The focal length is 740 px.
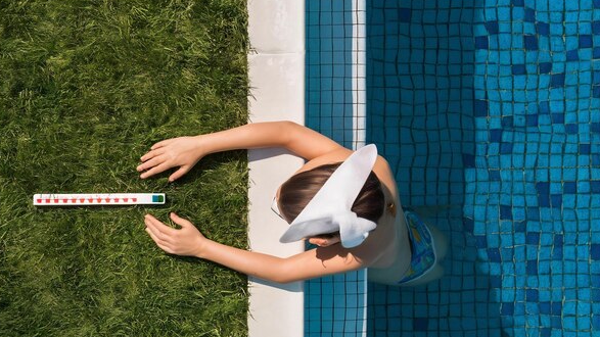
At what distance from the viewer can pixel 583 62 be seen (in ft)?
15.6

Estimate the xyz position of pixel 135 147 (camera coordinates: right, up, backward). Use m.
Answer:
(-0.92, 0.12, -4.17)

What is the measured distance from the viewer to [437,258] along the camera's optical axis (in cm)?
424

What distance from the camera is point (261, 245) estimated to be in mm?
4034

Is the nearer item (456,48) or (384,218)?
(384,218)

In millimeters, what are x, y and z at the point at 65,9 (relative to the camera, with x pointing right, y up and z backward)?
(-1333, 905, -4244)

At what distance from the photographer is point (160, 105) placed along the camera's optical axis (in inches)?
165

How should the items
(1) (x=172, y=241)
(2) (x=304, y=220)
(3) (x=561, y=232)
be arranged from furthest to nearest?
(3) (x=561, y=232)
(1) (x=172, y=241)
(2) (x=304, y=220)

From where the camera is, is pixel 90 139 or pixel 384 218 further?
pixel 90 139

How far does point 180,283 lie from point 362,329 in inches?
40.5

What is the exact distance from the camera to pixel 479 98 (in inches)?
186

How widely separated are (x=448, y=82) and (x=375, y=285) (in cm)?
136

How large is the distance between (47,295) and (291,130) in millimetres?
1711

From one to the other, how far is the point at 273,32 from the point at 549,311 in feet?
8.15

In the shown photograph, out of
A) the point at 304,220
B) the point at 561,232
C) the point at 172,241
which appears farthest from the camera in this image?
the point at 561,232

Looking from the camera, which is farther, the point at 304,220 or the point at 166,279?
the point at 166,279

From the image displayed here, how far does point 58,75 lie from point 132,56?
432mm

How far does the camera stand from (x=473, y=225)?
4.67m

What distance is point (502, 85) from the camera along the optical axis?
4.73 metres

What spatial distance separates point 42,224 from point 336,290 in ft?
5.57

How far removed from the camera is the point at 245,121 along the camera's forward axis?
163 inches

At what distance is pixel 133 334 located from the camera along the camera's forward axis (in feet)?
13.6

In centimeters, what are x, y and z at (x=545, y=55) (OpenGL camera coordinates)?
(157, 72, -474)
